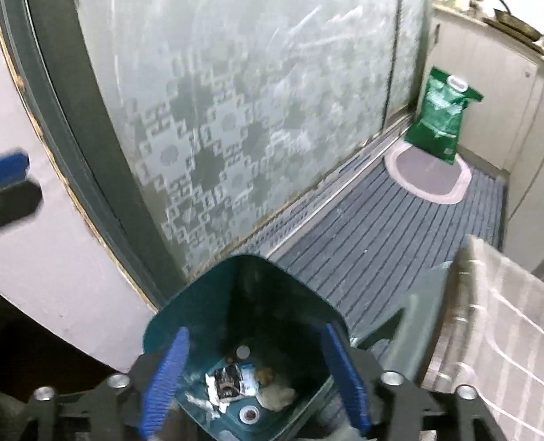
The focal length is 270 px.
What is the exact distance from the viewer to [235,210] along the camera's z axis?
1.746ft

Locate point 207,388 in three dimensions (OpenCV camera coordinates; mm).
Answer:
(-131, 345, 475)

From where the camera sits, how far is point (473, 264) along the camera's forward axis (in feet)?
0.51

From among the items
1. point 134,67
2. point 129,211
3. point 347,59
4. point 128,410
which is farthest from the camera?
point 347,59

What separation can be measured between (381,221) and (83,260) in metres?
0.81

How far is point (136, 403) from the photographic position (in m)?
0.06

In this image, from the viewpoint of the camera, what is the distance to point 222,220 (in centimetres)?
51.5

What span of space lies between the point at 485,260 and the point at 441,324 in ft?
0.22

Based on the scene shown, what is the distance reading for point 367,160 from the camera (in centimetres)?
94.3

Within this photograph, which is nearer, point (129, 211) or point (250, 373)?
point (129, 211)

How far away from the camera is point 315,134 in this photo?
2.037 ft

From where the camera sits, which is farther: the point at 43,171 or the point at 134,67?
the point at 134,67

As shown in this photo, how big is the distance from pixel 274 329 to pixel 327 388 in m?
0.23

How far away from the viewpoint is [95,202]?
26.9 cm

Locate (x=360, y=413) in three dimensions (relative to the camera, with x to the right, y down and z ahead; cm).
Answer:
(2.7, 5.4, 6.0)

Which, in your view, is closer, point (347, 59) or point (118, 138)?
point (118, 138)

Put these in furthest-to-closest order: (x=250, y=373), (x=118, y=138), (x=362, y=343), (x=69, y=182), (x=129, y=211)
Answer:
1. (x=250, y=373)
2. (x=362, y=343)
3. (x=129, y=211)
4. (x=118, y=138)
5. (x=69, y=182)

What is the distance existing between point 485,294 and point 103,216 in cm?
38.3

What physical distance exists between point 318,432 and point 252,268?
388 mm

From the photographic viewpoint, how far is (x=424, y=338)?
16.3cm

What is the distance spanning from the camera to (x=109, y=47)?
208 millimetres

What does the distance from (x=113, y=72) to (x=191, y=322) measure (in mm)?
372

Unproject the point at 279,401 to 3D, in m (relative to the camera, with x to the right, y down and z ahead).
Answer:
(0.021, 0.361, 0.460)
